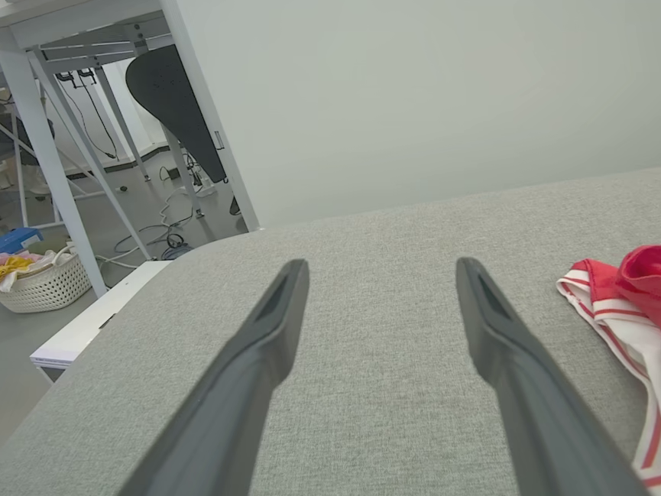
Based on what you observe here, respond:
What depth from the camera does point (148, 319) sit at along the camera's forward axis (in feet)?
1.36

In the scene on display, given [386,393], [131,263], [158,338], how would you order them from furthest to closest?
[131,263] → [158,338] → [386,393]

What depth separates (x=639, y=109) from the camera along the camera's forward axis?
58.2cm

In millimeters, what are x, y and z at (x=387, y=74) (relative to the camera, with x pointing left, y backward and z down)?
(-98, -625, -297)

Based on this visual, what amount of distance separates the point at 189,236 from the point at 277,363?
1647 mm

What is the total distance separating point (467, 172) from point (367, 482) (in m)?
0.61

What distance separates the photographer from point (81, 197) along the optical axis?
2.61m

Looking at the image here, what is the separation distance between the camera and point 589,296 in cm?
25.5

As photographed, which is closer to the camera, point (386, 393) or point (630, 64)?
point (386, 393)

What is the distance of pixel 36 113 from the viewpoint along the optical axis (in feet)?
3.11

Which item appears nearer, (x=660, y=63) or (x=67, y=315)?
(x=660, y=63)

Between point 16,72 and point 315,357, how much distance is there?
1063 mm

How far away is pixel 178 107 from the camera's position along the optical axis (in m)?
1.26

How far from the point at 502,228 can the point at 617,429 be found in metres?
0.22

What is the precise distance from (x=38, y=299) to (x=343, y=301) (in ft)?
4.38

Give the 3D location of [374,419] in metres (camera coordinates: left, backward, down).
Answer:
(-0.027, -0.231, 0.107)

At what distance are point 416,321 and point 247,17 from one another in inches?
22.98

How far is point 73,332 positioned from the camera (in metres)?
0.81

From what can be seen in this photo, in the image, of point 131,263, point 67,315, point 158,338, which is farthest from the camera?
point 131,263

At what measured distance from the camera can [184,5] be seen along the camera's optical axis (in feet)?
2.05

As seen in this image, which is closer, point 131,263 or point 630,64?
point 630,64

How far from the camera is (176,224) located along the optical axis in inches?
68.47

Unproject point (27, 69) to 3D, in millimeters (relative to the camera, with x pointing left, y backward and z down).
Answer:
(713, -911, -423)
